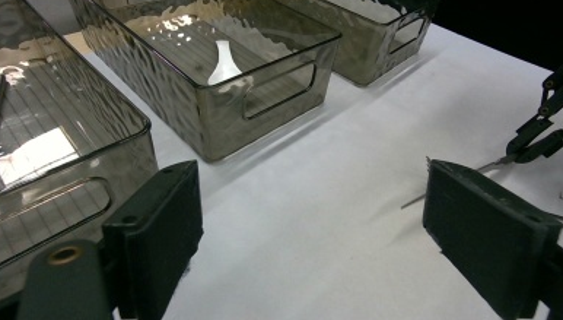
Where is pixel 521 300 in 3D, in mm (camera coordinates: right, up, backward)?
(50, -29, -64)

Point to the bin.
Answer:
[54,162]

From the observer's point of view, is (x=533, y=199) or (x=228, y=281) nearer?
(x=228, y=281)

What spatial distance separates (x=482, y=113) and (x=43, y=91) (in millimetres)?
464

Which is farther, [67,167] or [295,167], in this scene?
[295,167]

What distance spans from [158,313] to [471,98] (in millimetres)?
414

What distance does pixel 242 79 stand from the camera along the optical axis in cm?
22.6

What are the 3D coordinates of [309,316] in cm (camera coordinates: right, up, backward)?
(1.7, -9.4, -19.1)

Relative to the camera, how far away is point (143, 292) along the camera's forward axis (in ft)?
0.221

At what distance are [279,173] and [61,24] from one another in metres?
0.356

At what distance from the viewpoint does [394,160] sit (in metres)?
0.292

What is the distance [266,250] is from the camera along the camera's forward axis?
0.218m

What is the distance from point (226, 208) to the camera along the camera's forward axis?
0.238 meters

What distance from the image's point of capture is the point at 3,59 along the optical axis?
324 mm

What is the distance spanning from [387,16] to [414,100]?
0.540 ft

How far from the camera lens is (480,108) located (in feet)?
1.192

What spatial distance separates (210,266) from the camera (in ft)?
0.677

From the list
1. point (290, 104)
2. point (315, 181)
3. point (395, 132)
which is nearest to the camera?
point (315, 181)

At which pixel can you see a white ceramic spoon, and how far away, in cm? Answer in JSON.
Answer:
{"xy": [222, 63], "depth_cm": 34.5}
